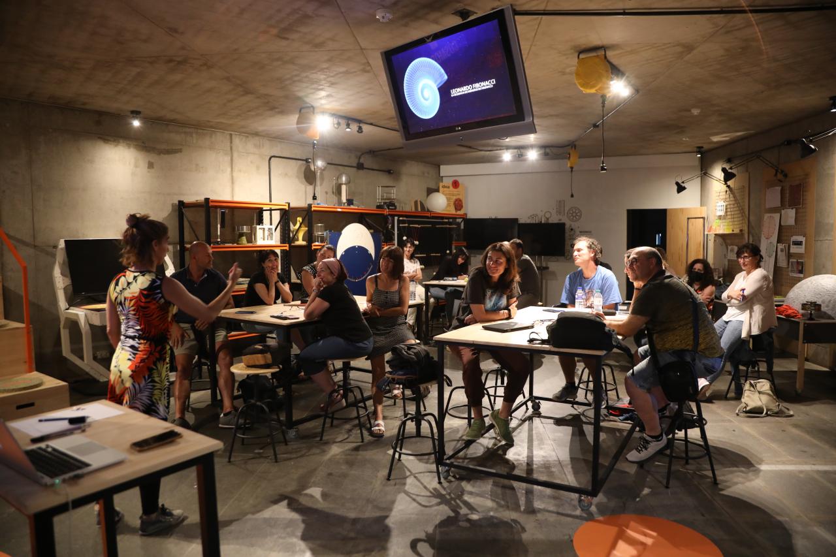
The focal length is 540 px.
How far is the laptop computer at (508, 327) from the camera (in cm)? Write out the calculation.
Endpoints: (482, 327), (534, 327)
Actual size ~ 35.9 cm
Size in pixels = 534 - 482 = 52 px
Depth = focal length * actual size / size in pixels = 540 * 35.9 / 52 = 372.8 cm
